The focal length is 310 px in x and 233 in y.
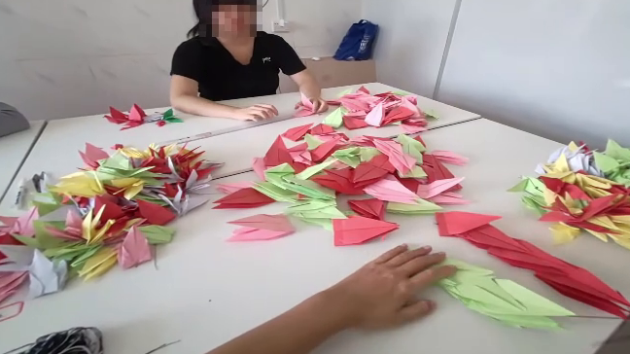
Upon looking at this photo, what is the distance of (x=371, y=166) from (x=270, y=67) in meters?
0.890

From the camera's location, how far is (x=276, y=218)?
0.564 meters

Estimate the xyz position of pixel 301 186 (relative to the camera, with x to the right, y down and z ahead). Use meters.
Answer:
(-0.022, 0.021, 0.596)

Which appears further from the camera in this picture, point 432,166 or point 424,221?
point 432,166

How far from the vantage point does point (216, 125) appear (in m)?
0.955

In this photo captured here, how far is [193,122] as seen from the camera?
0.980m

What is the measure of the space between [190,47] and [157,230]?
96.3cm

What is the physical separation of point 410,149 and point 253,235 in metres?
0.443

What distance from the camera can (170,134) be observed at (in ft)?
3.019

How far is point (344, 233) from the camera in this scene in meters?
0.519

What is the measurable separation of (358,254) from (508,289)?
0.657 feet

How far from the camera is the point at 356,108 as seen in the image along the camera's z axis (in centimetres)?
99.5

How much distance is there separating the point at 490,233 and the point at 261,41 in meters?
1.171

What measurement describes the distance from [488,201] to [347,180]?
28.3 cm

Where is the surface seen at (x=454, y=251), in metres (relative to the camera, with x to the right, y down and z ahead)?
(0.216, 0.150, 0.482)

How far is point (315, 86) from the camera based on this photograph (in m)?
1.212

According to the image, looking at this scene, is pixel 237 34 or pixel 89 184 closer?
pixel 89 184

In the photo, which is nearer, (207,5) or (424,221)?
(424,221)

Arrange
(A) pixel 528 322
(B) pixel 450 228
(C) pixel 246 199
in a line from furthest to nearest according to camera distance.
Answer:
(C) pixel 246 199 > (B) pixel 450 228 > (A) pixel 528 322

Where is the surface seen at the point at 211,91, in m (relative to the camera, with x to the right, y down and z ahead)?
(-0.412, -0.459, 1.240)

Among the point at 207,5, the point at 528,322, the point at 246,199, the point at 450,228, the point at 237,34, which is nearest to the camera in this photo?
the point at 528,322

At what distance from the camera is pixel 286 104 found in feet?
3.405

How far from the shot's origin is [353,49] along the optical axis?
218.5 cm
